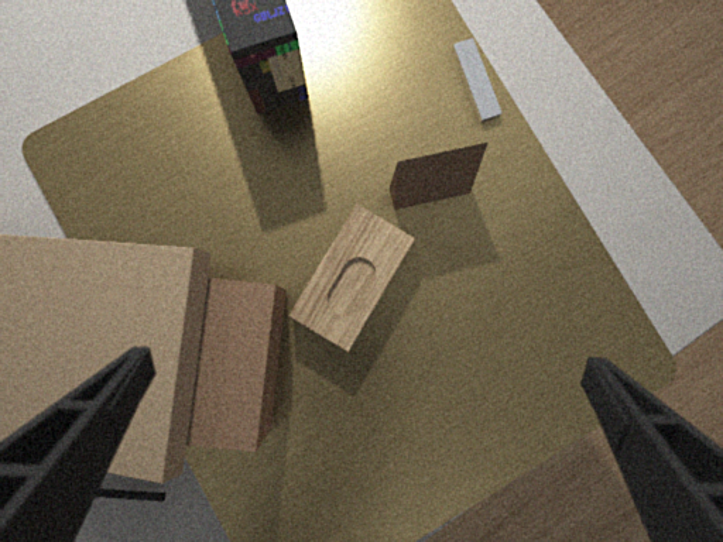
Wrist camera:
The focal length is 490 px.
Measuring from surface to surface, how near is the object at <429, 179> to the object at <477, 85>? About 4 cm.
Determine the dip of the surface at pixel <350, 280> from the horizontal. About 0°.
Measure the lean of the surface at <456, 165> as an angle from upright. About 15°.
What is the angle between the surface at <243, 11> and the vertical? About 90°.
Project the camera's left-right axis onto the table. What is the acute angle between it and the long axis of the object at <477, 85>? About 71°.
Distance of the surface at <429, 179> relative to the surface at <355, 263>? About 8 cm.
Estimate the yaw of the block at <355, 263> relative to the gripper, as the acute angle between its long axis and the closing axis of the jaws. About 60°.
